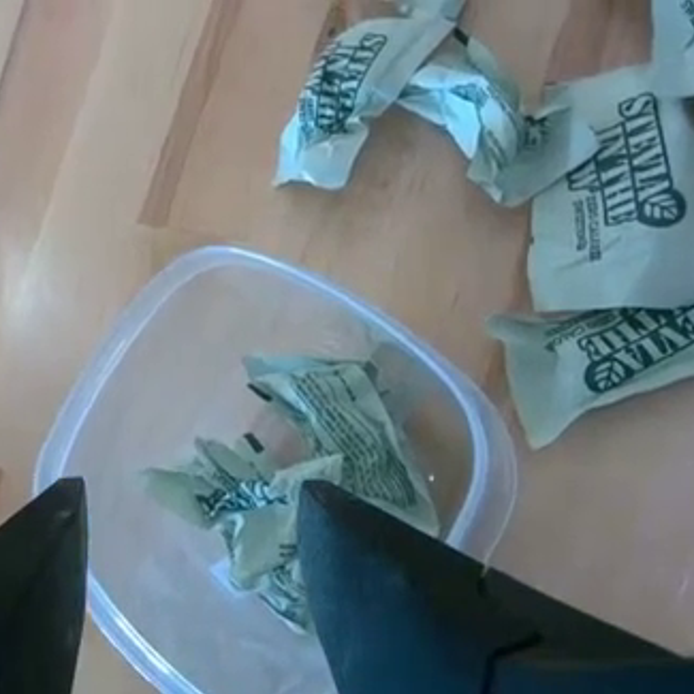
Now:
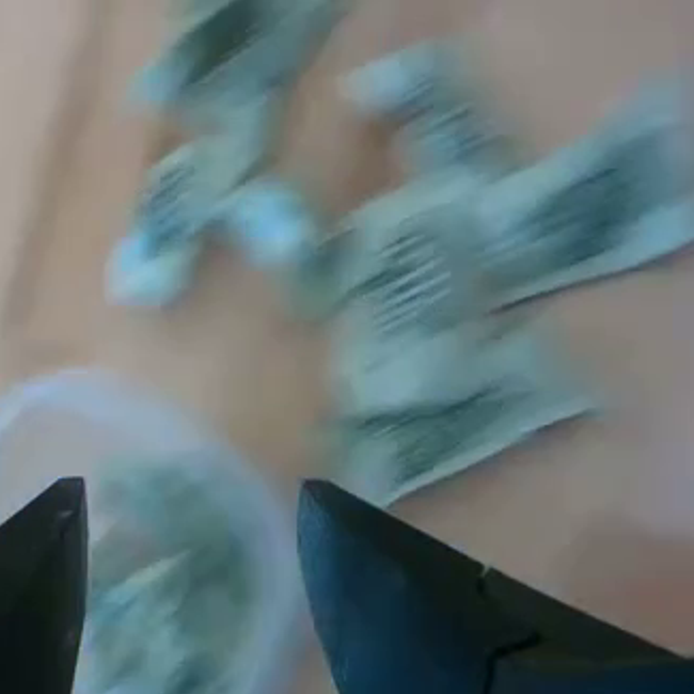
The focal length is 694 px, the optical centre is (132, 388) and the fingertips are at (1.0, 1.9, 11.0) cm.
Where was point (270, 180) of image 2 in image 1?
[466, 55]
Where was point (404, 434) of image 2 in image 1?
[611, 337]
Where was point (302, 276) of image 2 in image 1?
[501, 161]
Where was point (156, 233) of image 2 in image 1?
[326, 115]
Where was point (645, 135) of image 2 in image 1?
out of view
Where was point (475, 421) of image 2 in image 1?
out of view
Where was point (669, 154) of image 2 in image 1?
out of view
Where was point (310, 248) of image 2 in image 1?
[515, 128]
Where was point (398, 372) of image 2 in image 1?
[610, 267]
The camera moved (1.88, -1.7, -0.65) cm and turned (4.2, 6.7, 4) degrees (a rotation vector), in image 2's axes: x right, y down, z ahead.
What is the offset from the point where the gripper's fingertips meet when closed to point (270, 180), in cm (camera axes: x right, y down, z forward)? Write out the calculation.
Same point in image 1: (466, 55)
Lens distortion: small
With the camera's turn undone = (466, 55) rotated by (-4.2, -6.7, -4) degrees = (342, 111)
Shift in x = 342 - 270 = 72 px
Pixels from centre = 342 - 132 = 210 px
Depth = (focal length * move right - pixels from centre * move ahead) / shift = (694 * 1.88 - 210 * (-0.65)) / 72 = (1304.72 - (-136.5)) / 72 = 1441.22 / 72 = 20.0 cm
Right of the camera = (x - centre x) * depth / focal length = (270 - 132) * 20.0 / 694 = 4.0 cm
Down from the camera = (y - centre y) * depth / focal length = (180 - 388) * 20.0 / 694 = -6.0 cm
From the fingertips = (right, down, depth) - fingertips = (4.0, -6.0, 20.0) - (1.0, 1.9, 11.0) = (3.0, -7.9, 9.0) cm
Between the fingers? no
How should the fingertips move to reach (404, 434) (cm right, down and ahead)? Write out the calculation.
Same point in image 1: (611, 337)
Lens distortion: small
With the camera's turn undone = (611, 337) rotated by (-4.2, -6.7, -4) degrees = (495, 362)
Shift in x = 495 - 404 = 91 px
Pixels from centre = 495 - 132 = 363 px
Depth = (focal length * move right - pixels from centre * move ahead) / shift = (694 * 1.88 - 363 * (-0.65)) / 91 = (1304.72 - (-235.95)) / 91 = 1540.67 / 91 = 16.9 cm
Right of the camera = (x - centre x) * depth / focal length = (404 - 132) * 16.9 / 694 = 6.6 cm
Down from the camera = (y - centre y) * depth / focal length = (434 - 388) * 16.9 / 694 = 1.1 cm
From the fingertips = (right, down, depth) - fingertips = (6.6, 1.1, 16.9) - (1.0, 1.9, 11.0) = (5.6, -0.8, 5.9) cm
Between the fingers? no
